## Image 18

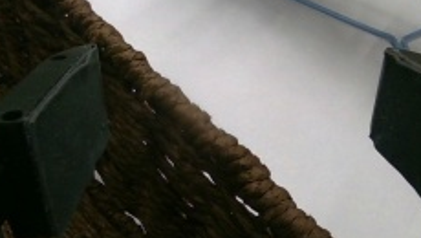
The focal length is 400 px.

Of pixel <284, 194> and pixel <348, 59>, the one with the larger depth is pixel <348, 59>.
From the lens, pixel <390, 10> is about 388 millimetres away.
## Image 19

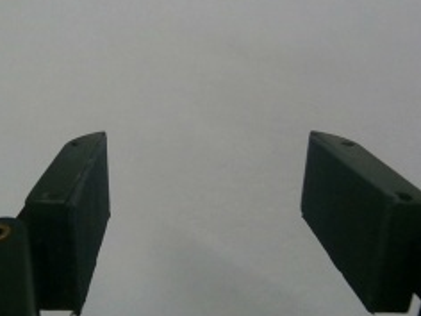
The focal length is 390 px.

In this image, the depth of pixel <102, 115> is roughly 225 millimetres.
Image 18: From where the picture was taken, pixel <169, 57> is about 279 millimetres away.
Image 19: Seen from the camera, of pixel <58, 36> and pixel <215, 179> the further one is pixel <58, 36>.
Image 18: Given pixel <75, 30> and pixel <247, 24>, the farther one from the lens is pixel <247, 24>.
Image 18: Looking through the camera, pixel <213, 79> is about 279 millimetres away.
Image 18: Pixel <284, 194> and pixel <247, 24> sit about 232 millimetres from each other.
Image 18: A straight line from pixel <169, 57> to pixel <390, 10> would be 244 millimetres long.
